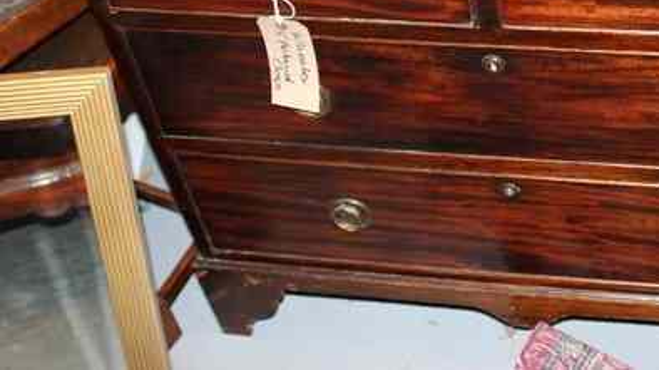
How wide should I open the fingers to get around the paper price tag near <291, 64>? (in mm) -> about 52 millimetres
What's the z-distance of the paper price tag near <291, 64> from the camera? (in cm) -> about 178.7 centimetres
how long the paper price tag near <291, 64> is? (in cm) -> about 10.7 centimetres
